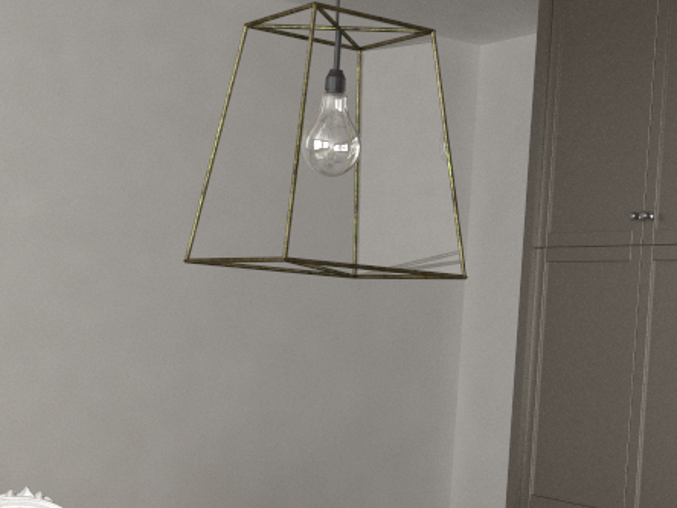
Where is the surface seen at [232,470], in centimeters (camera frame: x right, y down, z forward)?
(-39, 79, 494)

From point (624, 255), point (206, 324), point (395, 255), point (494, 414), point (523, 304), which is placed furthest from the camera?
point (494, 414)

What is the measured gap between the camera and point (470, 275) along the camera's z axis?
548 cm

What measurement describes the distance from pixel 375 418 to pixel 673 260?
178cm

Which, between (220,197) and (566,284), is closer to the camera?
(566,284)

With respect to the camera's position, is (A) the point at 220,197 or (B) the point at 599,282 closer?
(B) the point at 599,282

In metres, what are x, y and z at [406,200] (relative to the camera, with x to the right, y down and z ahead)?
(0.10, -0.08, 2.09)

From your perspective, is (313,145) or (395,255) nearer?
(313,145)

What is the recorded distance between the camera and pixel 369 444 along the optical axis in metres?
5.26

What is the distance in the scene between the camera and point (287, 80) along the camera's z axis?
509cm

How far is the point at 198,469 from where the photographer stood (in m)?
4.87

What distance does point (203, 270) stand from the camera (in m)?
4.89

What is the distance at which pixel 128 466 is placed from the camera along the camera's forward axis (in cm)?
473

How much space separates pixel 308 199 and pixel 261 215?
212mm

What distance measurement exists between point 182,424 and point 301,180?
3.31 feet

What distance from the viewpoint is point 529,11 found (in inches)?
194

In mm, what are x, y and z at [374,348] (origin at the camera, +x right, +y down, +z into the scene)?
(140, 369, 5270)

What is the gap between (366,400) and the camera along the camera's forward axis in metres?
5.25

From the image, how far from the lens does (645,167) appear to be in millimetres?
3949

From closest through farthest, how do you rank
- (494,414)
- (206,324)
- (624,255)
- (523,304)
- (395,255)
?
(395,255) < (624,255) < (523,304) < (206,324) < (494,414)

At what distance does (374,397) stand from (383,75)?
3253 mm

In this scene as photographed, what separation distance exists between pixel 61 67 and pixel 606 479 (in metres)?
2.24

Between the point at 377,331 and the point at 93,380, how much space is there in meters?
1.16
